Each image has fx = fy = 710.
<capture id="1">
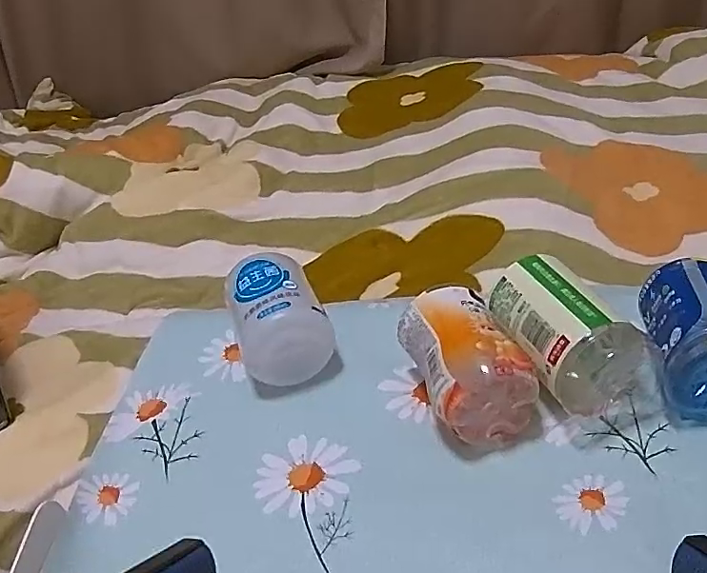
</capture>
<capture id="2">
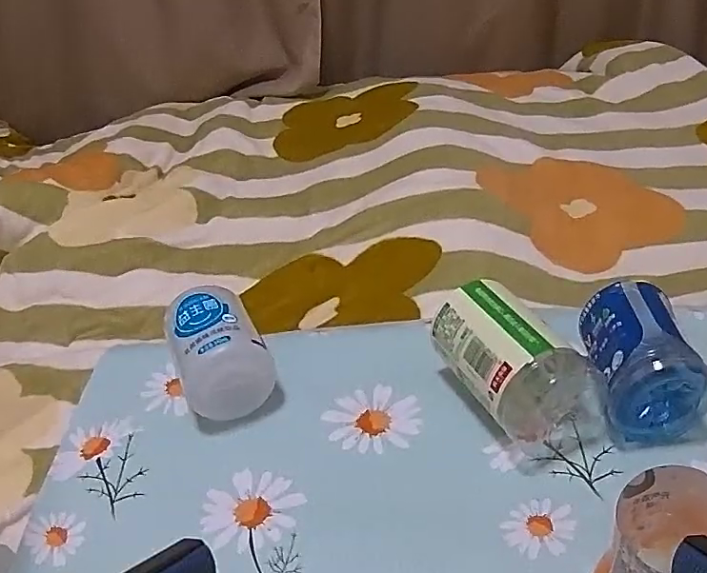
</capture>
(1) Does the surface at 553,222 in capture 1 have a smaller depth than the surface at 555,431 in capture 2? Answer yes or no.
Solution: no
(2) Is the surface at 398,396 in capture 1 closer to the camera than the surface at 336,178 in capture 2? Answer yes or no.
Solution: yes
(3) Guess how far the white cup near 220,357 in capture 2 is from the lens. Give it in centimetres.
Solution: 41.9 cm
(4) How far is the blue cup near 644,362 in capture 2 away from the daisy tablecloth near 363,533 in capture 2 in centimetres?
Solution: 18.1 cm
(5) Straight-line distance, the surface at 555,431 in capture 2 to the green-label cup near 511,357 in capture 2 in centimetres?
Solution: 6.3 cm
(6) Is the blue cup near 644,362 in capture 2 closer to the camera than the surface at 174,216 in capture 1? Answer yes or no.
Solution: yes
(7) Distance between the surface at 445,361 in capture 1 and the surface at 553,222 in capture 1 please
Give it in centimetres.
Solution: 49.7 cm
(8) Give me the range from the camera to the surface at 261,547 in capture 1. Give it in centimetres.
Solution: 35.9 cm
